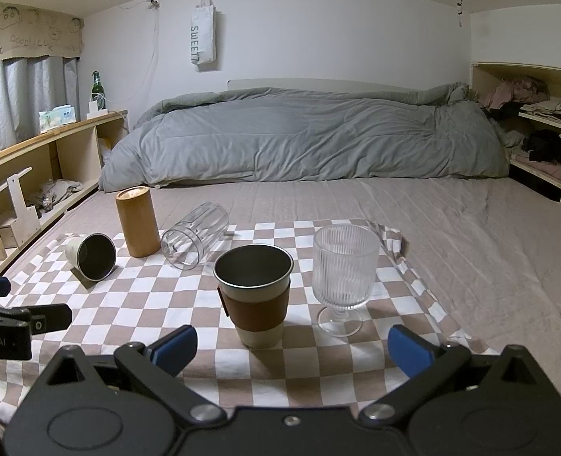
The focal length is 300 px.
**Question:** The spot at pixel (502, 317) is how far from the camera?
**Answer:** roughly 16.2 in

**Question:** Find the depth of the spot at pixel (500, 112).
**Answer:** roughly 46.5 in

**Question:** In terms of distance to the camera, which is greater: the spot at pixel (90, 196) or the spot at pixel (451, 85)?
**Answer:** the spot at pixel (451, 85)

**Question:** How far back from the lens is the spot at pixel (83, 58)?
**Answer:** roughly 47.1 in

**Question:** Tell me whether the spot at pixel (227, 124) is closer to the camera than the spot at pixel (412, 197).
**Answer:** nope

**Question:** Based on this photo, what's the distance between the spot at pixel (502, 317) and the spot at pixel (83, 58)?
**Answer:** roughly 81.2 in

